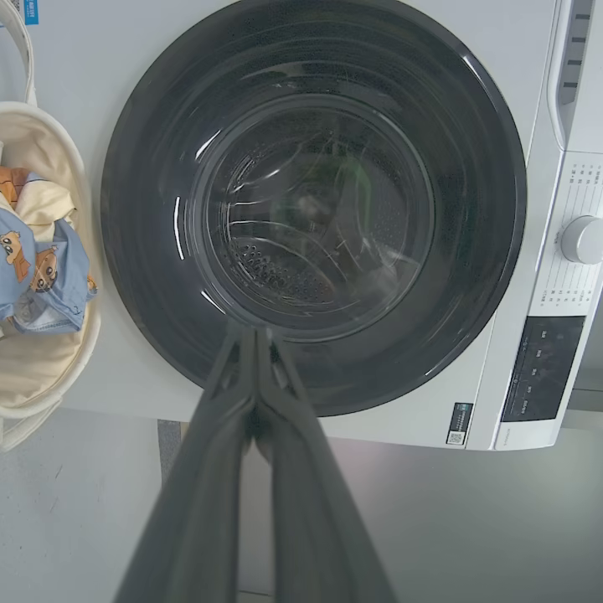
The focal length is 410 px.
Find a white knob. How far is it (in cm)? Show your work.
Pixel: (586, 241)
Edges: (579, 262), (594, 217)
Span in pixels = √((594 - 579)² + (262 - 217)²) = 47 px
Real span ≈ 5.2 cm
Depth = focal length · real span / span in pixels = 410 · 5.2 / 47 = 45.4 cm
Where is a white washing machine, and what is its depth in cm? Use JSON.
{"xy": [456, 103], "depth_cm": 42.4}
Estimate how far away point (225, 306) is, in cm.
54.7
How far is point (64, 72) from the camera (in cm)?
48.3
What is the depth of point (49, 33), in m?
0.472
